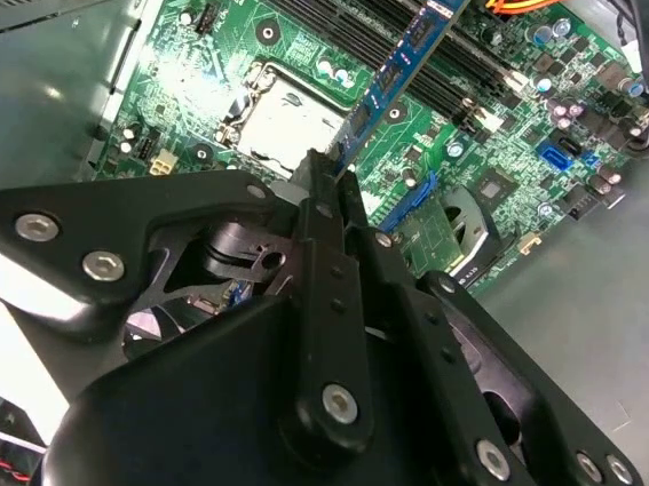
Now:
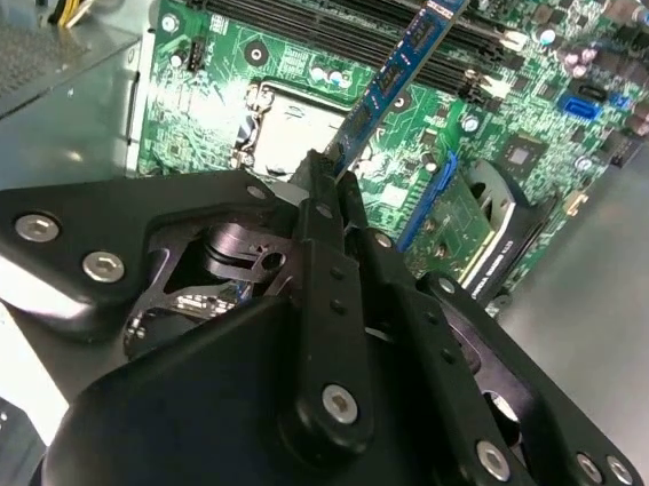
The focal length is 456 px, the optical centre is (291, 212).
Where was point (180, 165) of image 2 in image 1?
[162, 126]
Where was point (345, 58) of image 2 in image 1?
[354, 59]
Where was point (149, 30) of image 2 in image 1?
out of view
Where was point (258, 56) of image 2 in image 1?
[269, 35]
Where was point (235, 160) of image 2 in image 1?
[221, 134]
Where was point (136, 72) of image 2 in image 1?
[138, 20]
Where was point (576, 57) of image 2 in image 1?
[564, 110]
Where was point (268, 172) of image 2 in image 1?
[251, 153]
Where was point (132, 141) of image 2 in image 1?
[116, 90]
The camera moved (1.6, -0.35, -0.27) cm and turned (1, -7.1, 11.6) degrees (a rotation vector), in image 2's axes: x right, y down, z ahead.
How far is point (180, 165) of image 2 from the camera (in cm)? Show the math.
In image 1: (162, 126)
Lens distortion: small
Corrected for the turn = (162, 126) rotated by (-1, 7.1, -11.6) degrees = (208, 158)
Shift in x = 208 - 180 = 28 px
Pixels from centre = 208 - 291 = -83 px
Depth = (focal length * move right - pixels from centre * move ahead) / shift = (456 * 1.6 - (-83) * (-0.27)) / 28 = (729.6 - 22.41) / 28 = 707.19 / 28 = 25.3 cm
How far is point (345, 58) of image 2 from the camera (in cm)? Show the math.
In image 1: (354, 59)
Lens distortion: small
Corrected for the turn = (354, 59) rotated by (-1, 7.1, -11.6) degrees = (380, 49)
Shift in x = 380 - 345 = 35 px
Pixels from centre = 380 - 291 = 89 px
Depth = (focal length * move right - pixels from centre * move ahead) / shift = (456 * 1.6 - 89 * (-0.27)) / 35 = (729.6 - (-24.03)) / 35 = 753.63 / 35 = 21.5 cm
